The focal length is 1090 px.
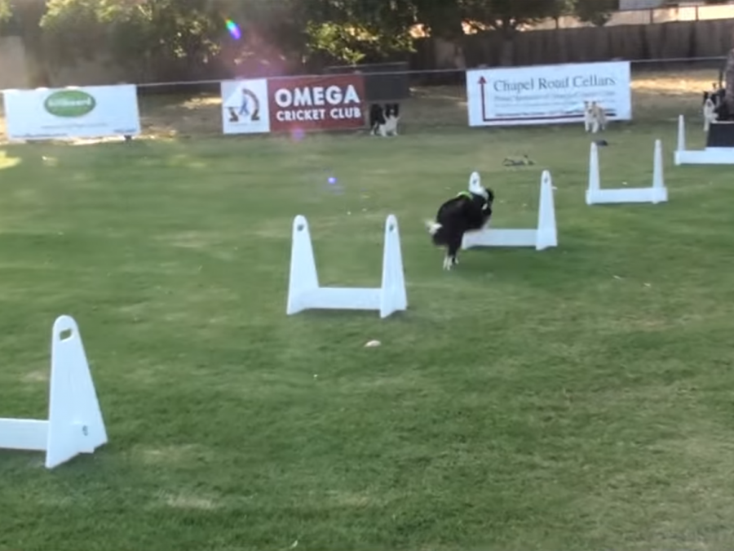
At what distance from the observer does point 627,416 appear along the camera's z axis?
5.49 meters

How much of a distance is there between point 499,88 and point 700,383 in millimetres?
19056

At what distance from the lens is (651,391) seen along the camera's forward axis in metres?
5.86

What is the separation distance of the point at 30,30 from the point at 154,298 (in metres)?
35.5

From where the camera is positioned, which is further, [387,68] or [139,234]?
[387,68]

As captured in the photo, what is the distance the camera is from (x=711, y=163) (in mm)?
15470

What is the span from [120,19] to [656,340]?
32.8 m

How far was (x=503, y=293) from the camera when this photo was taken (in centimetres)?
825

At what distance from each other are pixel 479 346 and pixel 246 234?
520cm

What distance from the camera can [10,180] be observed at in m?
18.0

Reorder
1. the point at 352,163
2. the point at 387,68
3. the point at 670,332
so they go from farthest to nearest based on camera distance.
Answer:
the point at 387,68 > the point at 352,163 > the point at 670,332

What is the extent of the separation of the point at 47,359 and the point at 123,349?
0.48 meters

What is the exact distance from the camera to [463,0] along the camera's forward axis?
3306 cm

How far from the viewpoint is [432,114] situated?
28.2 m

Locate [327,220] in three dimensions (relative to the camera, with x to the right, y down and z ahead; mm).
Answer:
(-449, -620, 12374)

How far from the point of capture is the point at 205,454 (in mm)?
5229

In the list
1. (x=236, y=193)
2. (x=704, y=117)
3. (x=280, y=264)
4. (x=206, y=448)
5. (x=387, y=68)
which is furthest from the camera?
(x=387, y=68)

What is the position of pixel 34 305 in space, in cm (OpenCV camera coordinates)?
(-258, 23, 850)

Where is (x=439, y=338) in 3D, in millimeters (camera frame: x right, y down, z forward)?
(470, 409, 7092)

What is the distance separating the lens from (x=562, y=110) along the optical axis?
78.2 ft

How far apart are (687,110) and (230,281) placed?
19.1 m

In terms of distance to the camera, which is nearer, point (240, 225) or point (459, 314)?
point (459, 314)
